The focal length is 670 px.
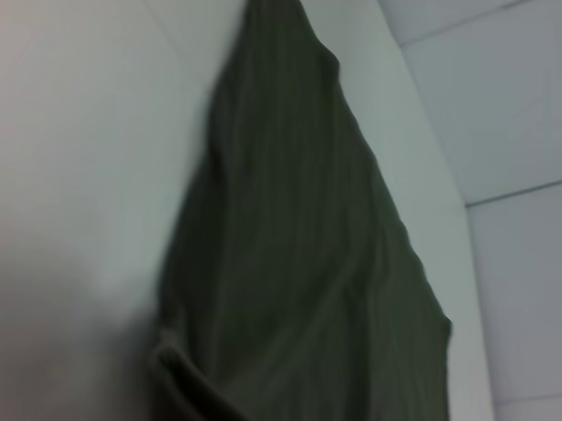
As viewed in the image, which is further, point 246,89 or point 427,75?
point 427,75

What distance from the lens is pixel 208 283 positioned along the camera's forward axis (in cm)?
31.9

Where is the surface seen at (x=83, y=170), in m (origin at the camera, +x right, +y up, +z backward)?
(-0.078, 0.016, -0.266)

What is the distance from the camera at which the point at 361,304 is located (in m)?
0.534

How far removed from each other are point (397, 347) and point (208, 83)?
334mm

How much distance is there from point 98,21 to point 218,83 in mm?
110

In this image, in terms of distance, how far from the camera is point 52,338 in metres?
0.227

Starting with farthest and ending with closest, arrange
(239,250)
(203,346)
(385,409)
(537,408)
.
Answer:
(537,408), (385,409), (239,250), (203,346)

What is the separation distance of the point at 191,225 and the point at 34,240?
0.108 meters

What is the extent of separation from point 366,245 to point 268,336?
0.245 m

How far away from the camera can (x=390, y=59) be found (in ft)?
3.096

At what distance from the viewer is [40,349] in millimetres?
221

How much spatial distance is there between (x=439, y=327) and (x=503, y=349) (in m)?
0.363

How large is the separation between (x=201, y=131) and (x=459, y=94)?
0.802 meters

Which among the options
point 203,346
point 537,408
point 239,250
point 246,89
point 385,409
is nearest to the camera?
point 203,346

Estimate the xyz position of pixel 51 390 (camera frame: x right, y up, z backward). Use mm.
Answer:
(-76, -60, -221)

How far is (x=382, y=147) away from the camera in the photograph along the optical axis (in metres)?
0.774

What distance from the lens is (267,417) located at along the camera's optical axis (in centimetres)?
34.6

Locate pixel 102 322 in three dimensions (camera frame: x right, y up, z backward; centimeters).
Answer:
(-6.8, -4.3, -25.3)

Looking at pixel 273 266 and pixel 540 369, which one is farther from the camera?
pixel 540 369

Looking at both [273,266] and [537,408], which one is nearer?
[273,266]

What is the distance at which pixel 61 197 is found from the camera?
25.0 cm

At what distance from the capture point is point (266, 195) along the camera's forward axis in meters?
0.420
